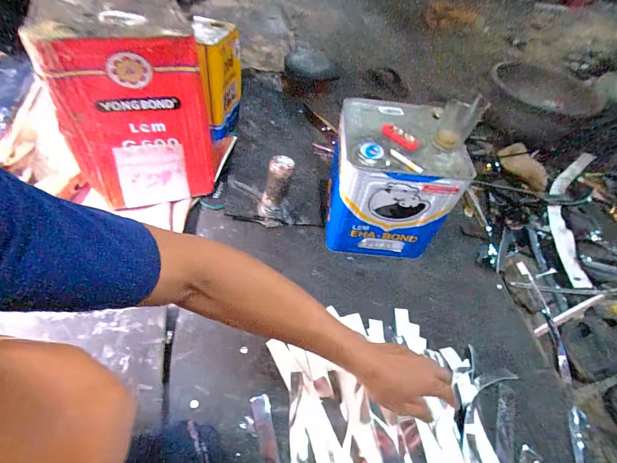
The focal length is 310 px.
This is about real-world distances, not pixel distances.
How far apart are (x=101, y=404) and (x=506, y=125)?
121.6 centimetres

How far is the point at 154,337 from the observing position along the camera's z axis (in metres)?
0.56

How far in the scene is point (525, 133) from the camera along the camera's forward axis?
3.453 feet

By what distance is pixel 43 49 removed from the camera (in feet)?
1.48

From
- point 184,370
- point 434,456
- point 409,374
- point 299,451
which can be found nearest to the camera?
point 409,374

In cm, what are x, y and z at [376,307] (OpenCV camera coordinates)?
(14.3, 16.1, 65.0)

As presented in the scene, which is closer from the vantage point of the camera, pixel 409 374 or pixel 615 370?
pixel 409 374

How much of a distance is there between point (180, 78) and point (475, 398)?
767mm

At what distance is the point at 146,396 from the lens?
1.677 ft

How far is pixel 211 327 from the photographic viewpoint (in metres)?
0.59

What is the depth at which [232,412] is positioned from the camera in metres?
0.53

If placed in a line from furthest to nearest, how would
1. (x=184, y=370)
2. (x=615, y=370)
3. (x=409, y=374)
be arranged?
(x=615, y=370), (x=184, y=370), (x=409, y=374)

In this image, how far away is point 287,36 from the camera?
1.52m

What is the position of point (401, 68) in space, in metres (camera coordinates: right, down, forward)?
(0.351, -0.615, 1.164)

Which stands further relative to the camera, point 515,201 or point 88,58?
point 515,201

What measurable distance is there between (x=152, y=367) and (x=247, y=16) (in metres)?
2.18

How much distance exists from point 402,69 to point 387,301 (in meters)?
0.93

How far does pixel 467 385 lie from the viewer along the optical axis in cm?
55.3

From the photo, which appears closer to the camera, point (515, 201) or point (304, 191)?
point (304, 191)

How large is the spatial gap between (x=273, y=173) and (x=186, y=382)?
425 mm

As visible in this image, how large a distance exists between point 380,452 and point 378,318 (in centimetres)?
24.0

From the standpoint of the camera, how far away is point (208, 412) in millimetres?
521

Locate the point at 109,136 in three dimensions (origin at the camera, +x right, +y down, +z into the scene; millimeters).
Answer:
(-387, -185, 602)
